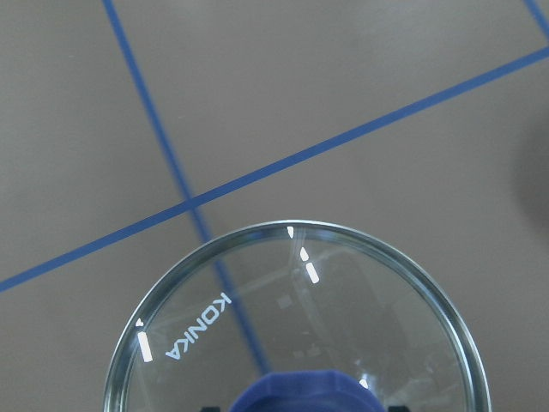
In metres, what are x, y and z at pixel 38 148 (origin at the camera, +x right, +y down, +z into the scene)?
(-0.250, -0.062, 0.421)

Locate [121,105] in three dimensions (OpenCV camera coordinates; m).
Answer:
(-0.161, -0.108, 0.419)

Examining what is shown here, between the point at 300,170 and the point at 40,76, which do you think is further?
the point at 40,76

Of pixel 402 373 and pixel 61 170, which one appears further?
pixel 61 170

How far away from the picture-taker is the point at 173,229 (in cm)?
39.9

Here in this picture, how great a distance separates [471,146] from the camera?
387mm

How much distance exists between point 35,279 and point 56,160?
0.409ft

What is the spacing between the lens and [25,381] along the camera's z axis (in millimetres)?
394

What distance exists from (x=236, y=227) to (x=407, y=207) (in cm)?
16.8

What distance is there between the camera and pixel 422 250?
380 mm

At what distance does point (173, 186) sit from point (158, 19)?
18.3 centimetres

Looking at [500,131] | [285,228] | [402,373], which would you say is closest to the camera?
[285,228]

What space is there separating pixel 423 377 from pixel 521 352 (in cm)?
17.7

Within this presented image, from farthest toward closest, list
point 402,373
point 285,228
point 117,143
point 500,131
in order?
point 117,143, point 500,131, point 402,373, point 285,228

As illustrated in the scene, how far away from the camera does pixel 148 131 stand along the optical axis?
41.3 centimetres

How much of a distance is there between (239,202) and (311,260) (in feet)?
0.419

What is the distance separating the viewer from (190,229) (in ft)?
1.307

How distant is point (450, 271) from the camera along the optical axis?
0.376m

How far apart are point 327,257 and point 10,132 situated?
369 mm

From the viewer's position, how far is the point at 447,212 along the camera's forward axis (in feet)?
1.254

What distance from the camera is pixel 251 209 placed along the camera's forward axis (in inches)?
15.58

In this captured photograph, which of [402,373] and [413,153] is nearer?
[402,373]

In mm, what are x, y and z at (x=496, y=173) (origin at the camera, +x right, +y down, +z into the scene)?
(213, -33, 383)
